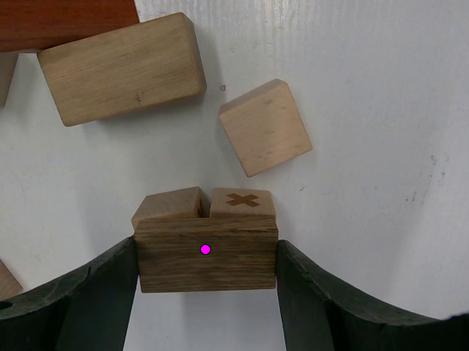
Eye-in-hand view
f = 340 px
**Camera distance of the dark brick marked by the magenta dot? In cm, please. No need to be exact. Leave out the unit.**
14

